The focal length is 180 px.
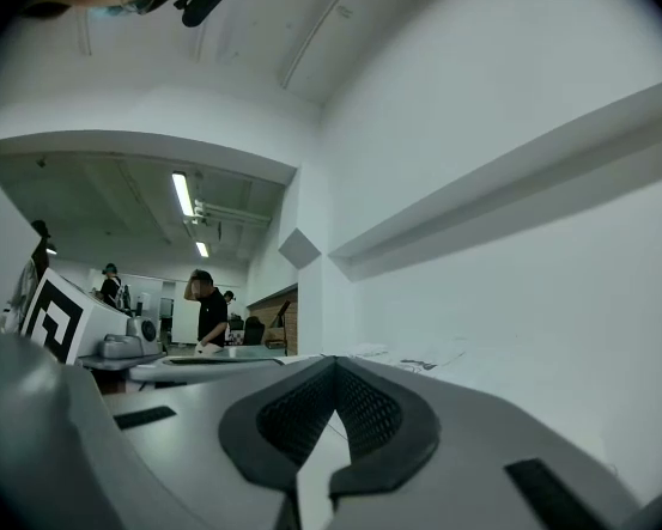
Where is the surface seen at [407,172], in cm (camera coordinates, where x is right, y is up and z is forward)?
(26.0, 32.0, 55.6)

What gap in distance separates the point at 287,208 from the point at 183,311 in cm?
513.5

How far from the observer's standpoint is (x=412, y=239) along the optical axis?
70.0 centimetres

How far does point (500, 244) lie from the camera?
40.0cm

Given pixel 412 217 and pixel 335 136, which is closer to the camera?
pixel 412 217

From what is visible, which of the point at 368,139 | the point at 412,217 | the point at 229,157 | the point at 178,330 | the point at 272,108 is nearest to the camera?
the point at 412,217

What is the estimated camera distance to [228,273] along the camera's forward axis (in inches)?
192.91

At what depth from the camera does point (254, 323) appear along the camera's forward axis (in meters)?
2.727

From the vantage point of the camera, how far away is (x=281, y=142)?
1.157 metres

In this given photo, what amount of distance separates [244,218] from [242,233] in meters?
1.265

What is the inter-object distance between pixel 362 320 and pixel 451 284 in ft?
1.664

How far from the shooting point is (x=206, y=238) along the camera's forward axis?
3.817 metres

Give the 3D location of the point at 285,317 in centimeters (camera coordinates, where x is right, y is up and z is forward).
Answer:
(-37.0, -42.3, 141.0)

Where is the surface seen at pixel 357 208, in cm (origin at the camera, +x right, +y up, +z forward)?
(11.8, 25.6, 79.7)

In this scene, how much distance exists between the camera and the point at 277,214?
2.692m

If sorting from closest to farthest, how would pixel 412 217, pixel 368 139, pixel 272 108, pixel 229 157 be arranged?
pixel 412 217 → pixel 368 139 → pixel 229 157 → pixel 272 108

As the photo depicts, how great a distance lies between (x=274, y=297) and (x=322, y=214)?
5.875 ft

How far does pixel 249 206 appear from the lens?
3101 millimetres

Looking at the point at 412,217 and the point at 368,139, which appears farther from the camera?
the point at 368,139

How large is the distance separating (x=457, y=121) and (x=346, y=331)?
101.0cm

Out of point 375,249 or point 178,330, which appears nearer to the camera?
point 375,249

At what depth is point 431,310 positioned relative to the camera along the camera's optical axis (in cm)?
58.2

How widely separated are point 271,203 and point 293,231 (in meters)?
2.401
